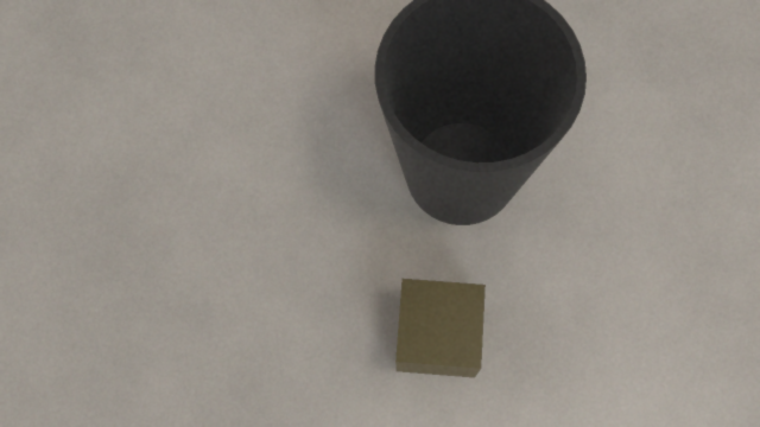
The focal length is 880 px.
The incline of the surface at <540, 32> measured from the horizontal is 84 deg.
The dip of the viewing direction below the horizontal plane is 73 deg.
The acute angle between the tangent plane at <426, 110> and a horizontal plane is 84 deg.
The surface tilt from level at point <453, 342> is 0 deg.
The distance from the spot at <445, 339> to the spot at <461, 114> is 10cm.
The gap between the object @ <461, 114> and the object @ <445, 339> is 3cm.
